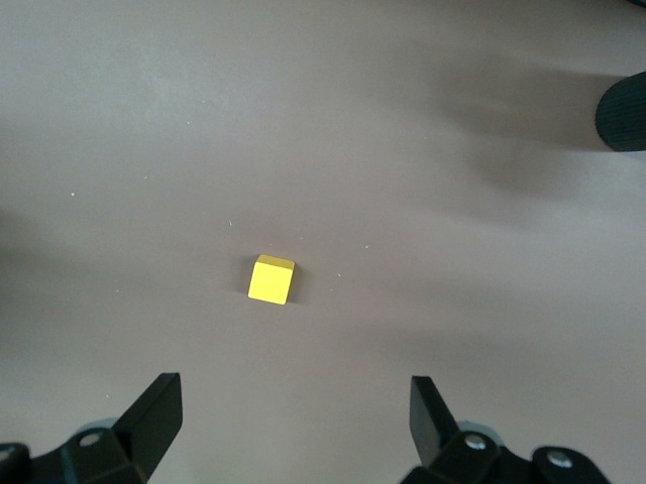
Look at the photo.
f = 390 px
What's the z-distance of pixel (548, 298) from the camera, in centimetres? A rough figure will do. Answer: 56
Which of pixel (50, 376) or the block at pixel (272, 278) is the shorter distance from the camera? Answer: block at pixel (272, 278)
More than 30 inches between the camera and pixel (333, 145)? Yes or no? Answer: no
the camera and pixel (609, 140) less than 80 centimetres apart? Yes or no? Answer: yes
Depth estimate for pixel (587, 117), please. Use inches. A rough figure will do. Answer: 20
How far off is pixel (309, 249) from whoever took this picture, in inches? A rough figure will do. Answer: 22
